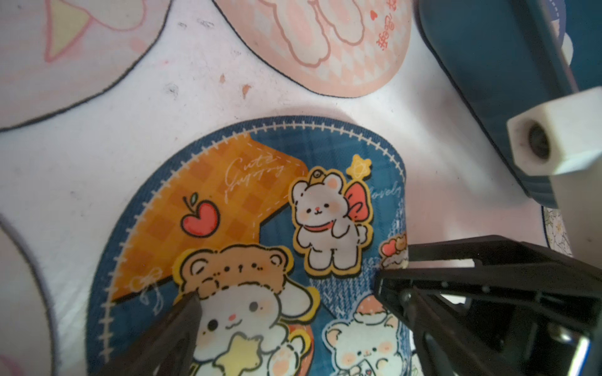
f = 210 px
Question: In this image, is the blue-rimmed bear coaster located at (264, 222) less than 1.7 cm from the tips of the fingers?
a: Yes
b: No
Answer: b

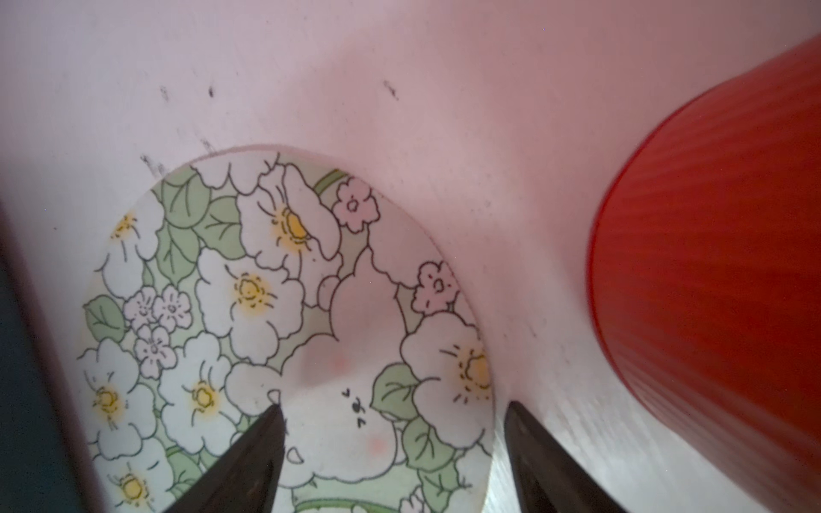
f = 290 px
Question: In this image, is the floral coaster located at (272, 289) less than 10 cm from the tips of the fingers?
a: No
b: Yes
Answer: b

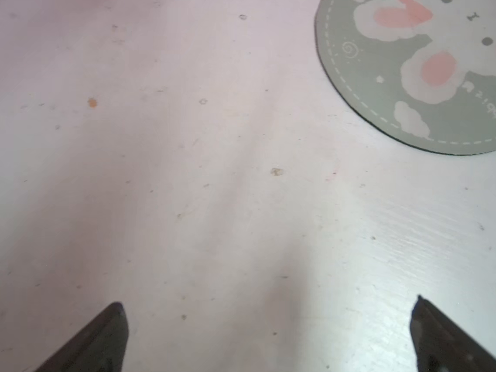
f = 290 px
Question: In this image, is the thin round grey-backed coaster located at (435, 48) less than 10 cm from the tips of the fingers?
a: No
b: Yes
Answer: a

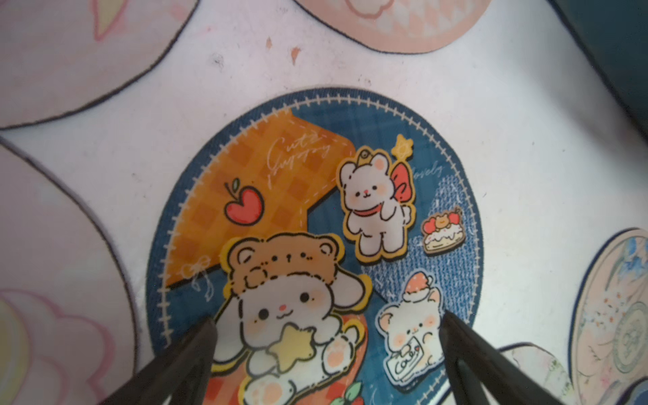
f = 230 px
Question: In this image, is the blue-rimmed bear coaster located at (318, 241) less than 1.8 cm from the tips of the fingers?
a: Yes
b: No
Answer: b

